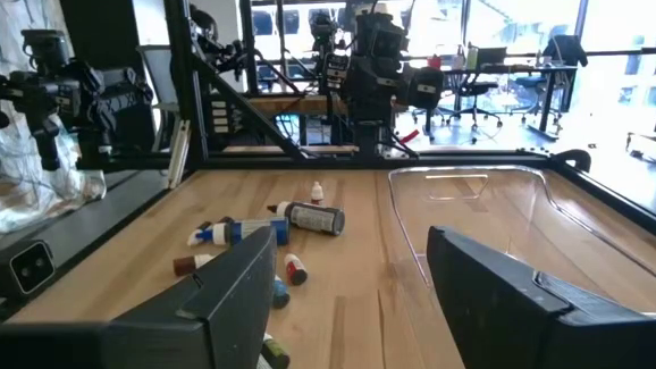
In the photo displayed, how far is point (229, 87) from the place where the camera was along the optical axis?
761 millimetres

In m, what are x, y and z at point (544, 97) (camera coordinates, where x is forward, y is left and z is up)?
(3.511, -2.059, 0.833)

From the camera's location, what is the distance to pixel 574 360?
0.179ft

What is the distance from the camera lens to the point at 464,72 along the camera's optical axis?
3.38 meters

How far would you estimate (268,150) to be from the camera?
0.85 m

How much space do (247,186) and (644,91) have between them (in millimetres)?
4197

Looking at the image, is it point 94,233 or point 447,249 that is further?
point 94,233

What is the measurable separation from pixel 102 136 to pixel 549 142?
339.9cm

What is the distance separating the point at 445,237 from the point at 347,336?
10.26 inches

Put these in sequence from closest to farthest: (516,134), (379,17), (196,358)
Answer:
(196,358)
(379,17)
(516,134)

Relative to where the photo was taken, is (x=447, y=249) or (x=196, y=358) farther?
(x=447, y=249)

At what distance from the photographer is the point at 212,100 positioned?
810mm

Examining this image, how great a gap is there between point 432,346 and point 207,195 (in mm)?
464

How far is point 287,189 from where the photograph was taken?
2.199 feet

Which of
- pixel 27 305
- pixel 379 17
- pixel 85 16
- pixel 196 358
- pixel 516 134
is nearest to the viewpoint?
pixel 196 358

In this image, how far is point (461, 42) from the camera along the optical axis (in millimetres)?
3449

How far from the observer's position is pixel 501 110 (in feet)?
11.82

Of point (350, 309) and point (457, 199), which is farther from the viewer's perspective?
point (457, 199)

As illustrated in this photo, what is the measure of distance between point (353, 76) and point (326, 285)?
32.0cm

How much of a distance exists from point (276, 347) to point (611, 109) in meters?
4.28

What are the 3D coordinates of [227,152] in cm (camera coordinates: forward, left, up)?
(83.6, 22.8, 7.2)

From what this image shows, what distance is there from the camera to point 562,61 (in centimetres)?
343.4

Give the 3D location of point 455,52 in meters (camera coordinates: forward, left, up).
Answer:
(3.480, -1.202, 1.241)
